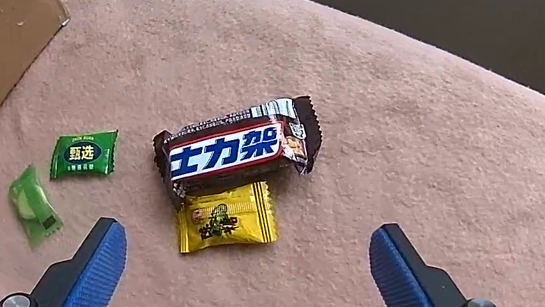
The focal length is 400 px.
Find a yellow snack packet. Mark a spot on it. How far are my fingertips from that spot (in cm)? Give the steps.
Where the fingertips would meet: at (246, 232), depth ≈ 12.9 cm
Yellow snack packet: at (236, 217), depth ≈ 17.4 cm
Forward = object depth - fingertip depth = 17.4 - 12.9 = 4.5 cm
Right of the fingertips ≈ -0.4 cm
Down from the fingertips ≈ 0.5 cm
Distance = √(forward² + right² + down²) = √(4.5² + (-0.4)² + 0.5²) = 4.5 cm
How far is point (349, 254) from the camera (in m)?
0.165
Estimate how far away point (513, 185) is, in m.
0.159
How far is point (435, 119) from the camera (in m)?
0.182
